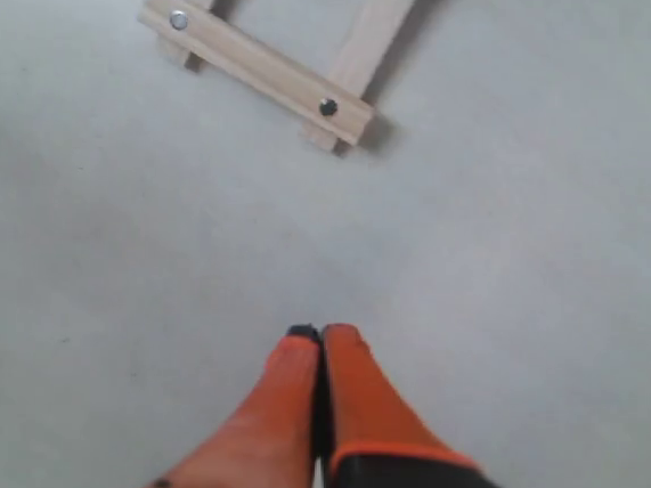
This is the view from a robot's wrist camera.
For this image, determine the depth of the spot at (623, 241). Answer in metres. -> 0.247 metres
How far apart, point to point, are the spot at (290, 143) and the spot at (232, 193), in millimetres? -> 37 millimetres
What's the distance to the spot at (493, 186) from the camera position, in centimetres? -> 25.0 centimetres
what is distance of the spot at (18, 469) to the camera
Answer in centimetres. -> 31.5 centimetres
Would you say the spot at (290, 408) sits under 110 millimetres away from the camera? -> Yes
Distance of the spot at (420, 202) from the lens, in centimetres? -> 25.7 centimetres
